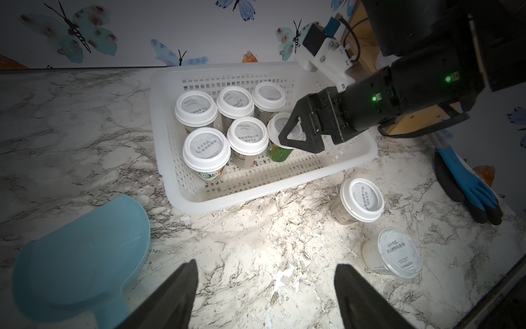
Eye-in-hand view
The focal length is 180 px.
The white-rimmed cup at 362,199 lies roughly 28 cm from the fingertips.
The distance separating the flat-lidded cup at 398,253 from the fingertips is 29 cm.
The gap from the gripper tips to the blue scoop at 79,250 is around 31 cm.
